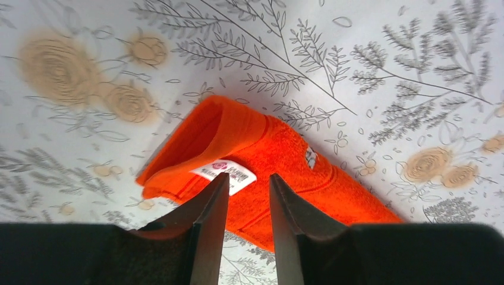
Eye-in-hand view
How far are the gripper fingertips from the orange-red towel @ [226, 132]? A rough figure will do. 3 cm.
